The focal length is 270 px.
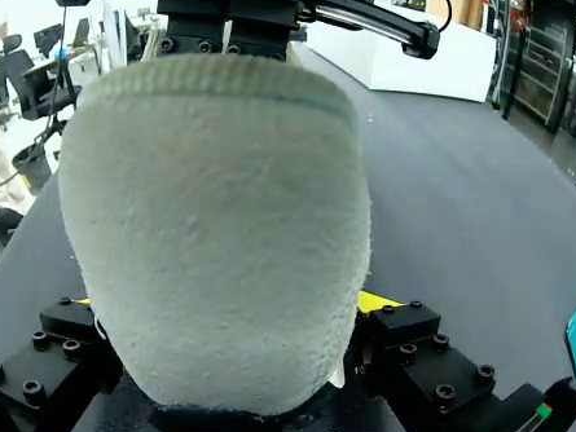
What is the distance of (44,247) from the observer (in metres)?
0.136

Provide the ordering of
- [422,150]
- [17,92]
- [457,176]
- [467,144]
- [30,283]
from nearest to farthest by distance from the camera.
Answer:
[30,283]
[457,176]
[422,150]
[467,144]
[17,92]

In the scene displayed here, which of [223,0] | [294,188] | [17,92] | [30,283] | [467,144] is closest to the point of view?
[294,188]

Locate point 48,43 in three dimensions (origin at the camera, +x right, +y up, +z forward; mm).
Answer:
(-3122, 2304, 2030)

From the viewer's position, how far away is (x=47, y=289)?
115mm

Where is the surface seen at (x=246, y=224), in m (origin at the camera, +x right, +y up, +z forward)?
(-0.007, -0.001, 0.045)

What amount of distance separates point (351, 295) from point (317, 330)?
0.011 metres

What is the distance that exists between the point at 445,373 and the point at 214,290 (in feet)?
0.202

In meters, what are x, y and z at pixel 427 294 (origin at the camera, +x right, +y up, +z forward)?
(0.082, -0.046, 0.139)

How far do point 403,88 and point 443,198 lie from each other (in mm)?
280

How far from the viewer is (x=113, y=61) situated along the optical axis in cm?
152.4

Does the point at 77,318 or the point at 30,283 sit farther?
the point at 30,283

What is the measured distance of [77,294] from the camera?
118mm

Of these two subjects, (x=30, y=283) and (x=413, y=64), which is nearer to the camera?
(x=30, y=283)

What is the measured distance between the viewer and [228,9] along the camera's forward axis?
67 millimetres

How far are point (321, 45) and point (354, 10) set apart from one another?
0.565m

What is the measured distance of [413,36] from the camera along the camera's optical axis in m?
0.079

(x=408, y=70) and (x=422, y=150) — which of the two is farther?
(x=408, y=70)

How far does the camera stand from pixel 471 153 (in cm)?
26.5

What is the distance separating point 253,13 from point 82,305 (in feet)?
0.355

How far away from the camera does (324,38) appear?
50.9 centimetres

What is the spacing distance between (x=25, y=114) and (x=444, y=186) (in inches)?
92.03

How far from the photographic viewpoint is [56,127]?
1.525 m
